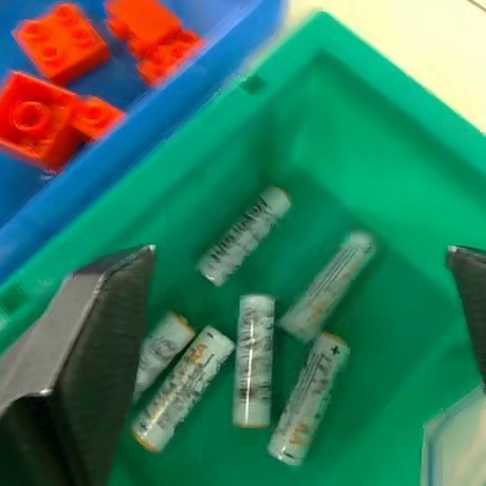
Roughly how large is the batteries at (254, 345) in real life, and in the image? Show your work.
Real size ≈ 5.2 cm
Endpoints: (250, 428), (257, 293)
Size in pixels = sqrt((257 - 250)^2 + (428 - 293)^2) = 135 px
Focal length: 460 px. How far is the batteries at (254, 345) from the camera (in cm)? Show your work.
Depth = focal length * real size / size in pixels = 460 * 5.2 / 135 = 17.7 cm
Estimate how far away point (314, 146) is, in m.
0.195
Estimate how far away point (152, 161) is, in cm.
13.4
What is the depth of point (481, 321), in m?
0.087
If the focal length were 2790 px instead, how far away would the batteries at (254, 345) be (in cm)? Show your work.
Depth = focal length * real size / size in pixels = 2790 * 5.2 / 135 = 107.5 cm
